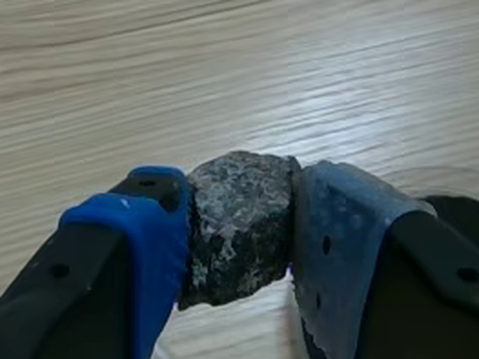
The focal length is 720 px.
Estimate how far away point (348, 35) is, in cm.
23.7
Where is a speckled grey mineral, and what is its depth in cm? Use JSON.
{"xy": [239, 226], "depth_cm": 13.0}
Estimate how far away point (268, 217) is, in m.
0.131
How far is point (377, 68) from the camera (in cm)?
23.1
